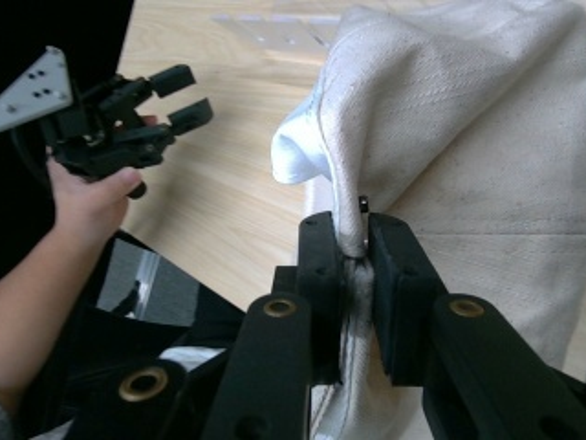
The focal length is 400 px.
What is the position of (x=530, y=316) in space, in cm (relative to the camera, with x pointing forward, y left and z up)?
(16.4, -10.2, -4.1)

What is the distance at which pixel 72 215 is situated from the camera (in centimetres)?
37.5

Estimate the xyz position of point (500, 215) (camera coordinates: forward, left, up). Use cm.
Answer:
(15.8, -8.5, 0.2)

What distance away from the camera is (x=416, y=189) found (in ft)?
0.503

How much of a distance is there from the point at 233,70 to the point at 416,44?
0.357 m

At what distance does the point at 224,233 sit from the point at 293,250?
0.094 m

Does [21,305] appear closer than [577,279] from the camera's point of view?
No

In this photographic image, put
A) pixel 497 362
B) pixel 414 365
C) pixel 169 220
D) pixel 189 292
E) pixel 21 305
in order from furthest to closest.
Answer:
1. pixel 189 292
2. pixel 169 220
3. pixel 21 305
4. pixel 414 365
5. pixel 497 362

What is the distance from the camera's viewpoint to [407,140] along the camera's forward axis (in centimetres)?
11.8

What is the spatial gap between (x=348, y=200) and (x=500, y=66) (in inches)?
2.59

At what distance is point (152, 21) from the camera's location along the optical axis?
0.527 meters

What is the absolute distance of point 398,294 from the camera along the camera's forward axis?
0.075 metres

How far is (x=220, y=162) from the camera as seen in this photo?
427 millimetres

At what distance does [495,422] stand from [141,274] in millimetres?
1697

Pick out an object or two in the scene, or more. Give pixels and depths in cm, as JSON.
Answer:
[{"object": "white cloth bag", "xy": [478, 145], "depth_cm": 14.8}]

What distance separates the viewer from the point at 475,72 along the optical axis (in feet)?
0.365

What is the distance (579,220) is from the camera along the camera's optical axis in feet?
0.518

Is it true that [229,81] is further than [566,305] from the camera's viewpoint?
Yes
